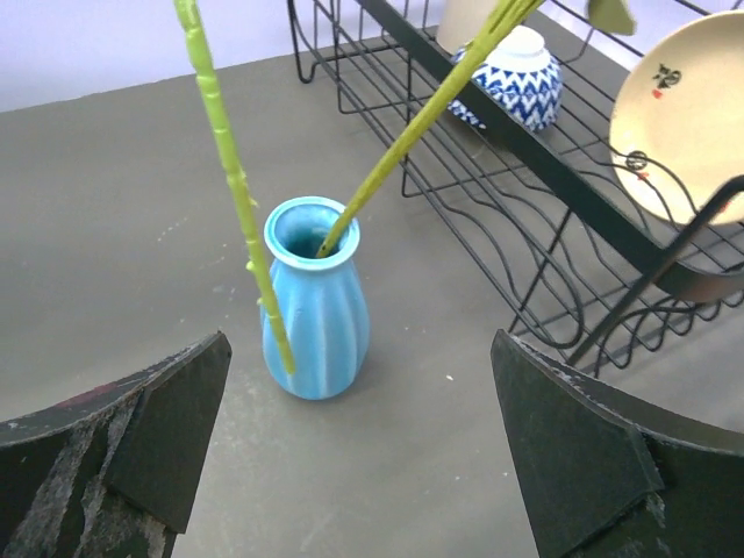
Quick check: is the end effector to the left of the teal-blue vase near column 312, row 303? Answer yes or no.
no
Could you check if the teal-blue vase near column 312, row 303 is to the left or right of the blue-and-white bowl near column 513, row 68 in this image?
left
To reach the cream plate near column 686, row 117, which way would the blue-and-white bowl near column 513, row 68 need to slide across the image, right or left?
right
